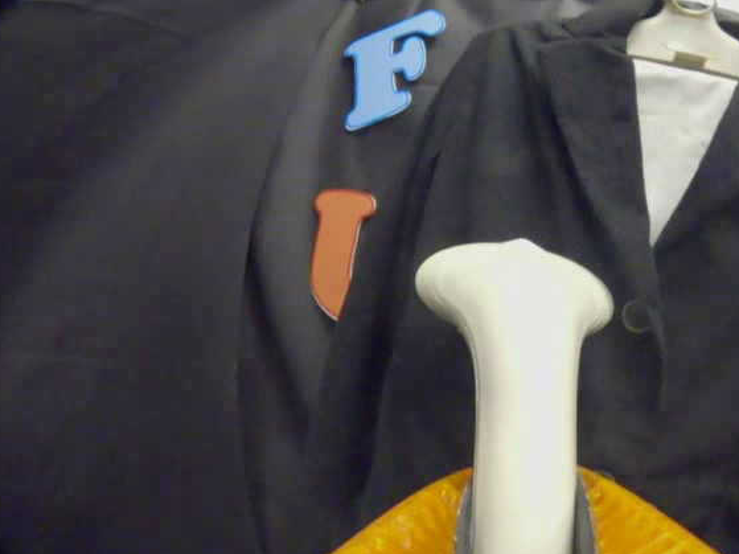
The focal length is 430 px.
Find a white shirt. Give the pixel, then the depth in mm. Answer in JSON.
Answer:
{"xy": [676, 143], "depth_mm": 223}

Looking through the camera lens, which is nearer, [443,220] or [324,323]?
[443,220]

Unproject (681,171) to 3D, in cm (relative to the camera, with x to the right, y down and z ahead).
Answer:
(19.7, -8.7, 21.8)

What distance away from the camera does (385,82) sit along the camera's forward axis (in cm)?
89.9

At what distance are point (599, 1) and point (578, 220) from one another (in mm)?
938

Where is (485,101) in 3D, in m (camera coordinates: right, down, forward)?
(0.077, -0.156, 0.295)

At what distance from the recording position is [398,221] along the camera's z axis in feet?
1.014

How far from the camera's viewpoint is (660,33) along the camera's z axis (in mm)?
253

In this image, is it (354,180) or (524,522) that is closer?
(524,522)

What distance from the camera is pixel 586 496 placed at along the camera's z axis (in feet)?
0.313

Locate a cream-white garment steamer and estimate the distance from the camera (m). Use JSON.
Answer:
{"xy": [520, 440], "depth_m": 0.106}

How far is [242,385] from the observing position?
0.981 m

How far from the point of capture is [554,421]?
0.109 metres

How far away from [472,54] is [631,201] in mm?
226

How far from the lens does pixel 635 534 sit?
2.81 inches

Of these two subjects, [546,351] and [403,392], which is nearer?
[546,351]

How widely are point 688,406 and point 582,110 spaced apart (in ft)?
0.786

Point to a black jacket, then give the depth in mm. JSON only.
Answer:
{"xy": [731, 282], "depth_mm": 188}

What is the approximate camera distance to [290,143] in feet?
3.090

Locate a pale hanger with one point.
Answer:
(689, 37)

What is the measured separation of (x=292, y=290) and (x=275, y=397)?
0.973 ft
